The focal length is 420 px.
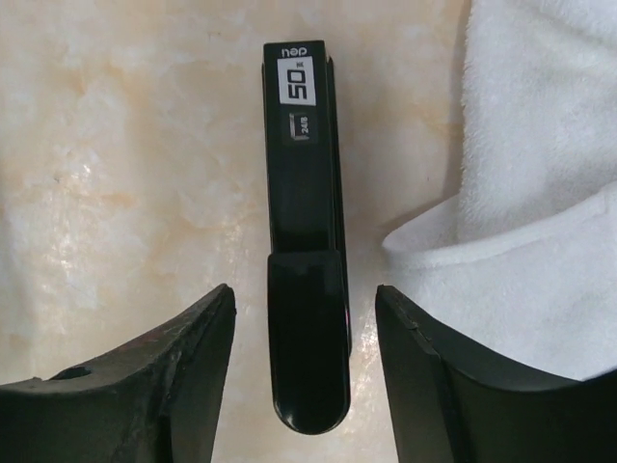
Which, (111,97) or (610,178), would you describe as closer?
(610,178)

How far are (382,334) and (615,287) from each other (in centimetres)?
11.9

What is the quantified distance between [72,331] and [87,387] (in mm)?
179

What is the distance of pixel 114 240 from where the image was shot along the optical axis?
0.206 metres

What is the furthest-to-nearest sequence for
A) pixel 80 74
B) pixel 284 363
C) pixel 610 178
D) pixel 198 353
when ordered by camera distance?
pixel 80 74 → pixel 610 178 → pixel 284 363 → pixel 198 353

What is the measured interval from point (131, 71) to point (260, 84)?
0.197 feet

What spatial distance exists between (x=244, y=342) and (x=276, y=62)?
0.133 meters

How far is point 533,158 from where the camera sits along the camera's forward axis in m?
0.173

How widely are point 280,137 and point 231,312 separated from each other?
6.4 cm

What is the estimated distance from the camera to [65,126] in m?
0.199

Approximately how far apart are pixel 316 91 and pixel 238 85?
5.4 cm

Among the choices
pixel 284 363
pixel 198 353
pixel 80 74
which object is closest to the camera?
pixel 198 353

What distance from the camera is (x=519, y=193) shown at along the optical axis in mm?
172

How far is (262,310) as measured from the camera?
0.683ft

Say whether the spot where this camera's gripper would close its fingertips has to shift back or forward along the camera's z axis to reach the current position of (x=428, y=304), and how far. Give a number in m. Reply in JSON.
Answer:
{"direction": "forward", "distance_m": 0.027}

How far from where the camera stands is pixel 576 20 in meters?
0.157

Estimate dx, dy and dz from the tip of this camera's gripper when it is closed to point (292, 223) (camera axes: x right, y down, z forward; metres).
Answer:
(-0.005, -0.024, 0.000)

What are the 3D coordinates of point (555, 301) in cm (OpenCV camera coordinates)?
(10.6, 3.0, 17.5)

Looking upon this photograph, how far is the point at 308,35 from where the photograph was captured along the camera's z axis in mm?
187

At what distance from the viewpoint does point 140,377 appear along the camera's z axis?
0.071 meters

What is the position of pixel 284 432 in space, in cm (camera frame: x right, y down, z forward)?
(-1.2, 10.6, 21.8)

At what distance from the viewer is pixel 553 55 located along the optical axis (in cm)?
17.1

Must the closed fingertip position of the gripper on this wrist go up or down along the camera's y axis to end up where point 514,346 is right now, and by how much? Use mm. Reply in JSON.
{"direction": "down", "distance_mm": 29}

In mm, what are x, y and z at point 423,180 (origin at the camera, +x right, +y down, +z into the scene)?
(54, -24, 195)

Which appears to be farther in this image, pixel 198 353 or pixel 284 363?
pixel 284 363

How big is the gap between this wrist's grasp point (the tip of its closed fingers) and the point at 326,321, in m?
0.017
